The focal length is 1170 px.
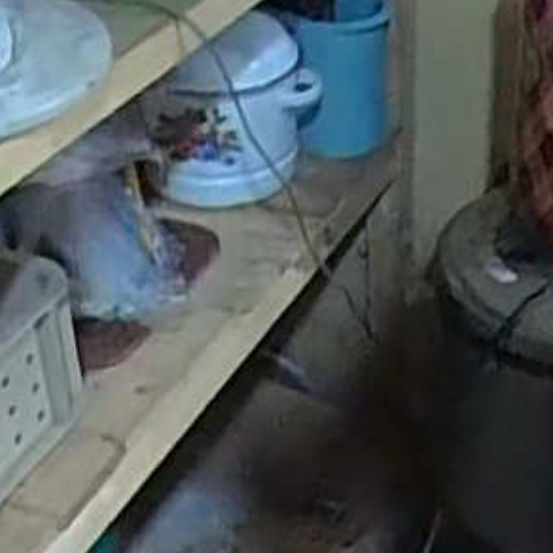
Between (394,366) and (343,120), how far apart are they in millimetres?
479

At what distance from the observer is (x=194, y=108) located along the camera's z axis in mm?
1245

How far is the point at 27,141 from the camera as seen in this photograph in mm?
790

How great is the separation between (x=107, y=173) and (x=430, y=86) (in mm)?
558

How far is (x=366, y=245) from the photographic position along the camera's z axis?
1608 mm

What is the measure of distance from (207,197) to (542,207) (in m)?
0.364

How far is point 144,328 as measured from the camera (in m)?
1.109

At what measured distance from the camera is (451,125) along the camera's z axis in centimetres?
166.4

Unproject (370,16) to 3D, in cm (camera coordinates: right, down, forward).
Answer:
(11.3, -31.3, 143.0)

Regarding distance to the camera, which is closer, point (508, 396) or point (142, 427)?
point (142, 427)

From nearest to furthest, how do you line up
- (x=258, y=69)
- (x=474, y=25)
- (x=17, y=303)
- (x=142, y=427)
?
(x=17, y=303) → (x=142, y=427) → (x=258, y=69) → (x=474, y=25)

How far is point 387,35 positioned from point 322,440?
0.629 meters

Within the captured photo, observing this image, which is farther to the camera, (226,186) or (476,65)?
(476,65)

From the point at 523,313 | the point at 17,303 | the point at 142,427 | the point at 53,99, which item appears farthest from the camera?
the point at 523,313

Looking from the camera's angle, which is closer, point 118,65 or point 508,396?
point 118,65

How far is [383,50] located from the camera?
57.73 inches

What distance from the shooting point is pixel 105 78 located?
2.788 feet

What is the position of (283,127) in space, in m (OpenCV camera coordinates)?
(0.008, -0.169, 1.349)

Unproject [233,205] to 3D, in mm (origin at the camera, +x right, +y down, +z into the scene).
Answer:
(-47, -79, 1321)

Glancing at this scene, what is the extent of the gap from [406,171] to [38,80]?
859mm

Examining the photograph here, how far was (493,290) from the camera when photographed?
1.189 meters

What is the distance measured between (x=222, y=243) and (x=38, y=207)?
264mm

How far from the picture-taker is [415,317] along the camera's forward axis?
1.732m
